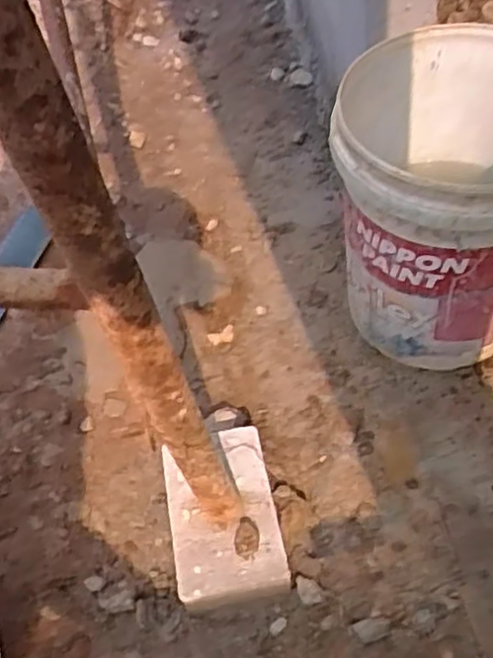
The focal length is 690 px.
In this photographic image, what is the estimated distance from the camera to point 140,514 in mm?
968

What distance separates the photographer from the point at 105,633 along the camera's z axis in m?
0.872

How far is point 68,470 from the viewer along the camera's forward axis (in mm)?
1018

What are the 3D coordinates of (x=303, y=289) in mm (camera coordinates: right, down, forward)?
(101, -68, 1206)

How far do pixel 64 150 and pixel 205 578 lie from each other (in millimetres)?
577

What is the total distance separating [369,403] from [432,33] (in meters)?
0.524

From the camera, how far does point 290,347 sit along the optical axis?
1.122 meters

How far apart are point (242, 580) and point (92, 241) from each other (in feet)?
1.679

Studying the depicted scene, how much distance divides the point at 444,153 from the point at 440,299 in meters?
0.290

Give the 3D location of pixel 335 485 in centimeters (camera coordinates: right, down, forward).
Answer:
(12.6, 22.2, 96.5)

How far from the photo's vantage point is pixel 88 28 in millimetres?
1853

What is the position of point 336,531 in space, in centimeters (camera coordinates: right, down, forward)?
(12.3, 27.6, 92.4)

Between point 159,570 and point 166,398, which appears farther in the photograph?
point 159,570

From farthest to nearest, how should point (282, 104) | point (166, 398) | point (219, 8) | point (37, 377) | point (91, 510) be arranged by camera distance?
point (219, 8), point (282, 104), point (37, 377), point (91, 510), point (166, 398)

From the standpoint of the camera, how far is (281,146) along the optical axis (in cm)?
144.5

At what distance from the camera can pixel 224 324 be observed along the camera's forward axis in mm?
1154

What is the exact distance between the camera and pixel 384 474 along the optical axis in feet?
3.183

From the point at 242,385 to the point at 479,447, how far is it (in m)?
0.370

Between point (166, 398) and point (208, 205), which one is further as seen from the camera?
point (208, 205)

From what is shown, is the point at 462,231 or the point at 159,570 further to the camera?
the point at 159,570

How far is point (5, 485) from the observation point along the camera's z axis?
3.265 feet

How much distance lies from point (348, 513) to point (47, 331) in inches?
23.00

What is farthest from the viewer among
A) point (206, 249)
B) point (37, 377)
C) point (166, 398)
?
point (206, 249)
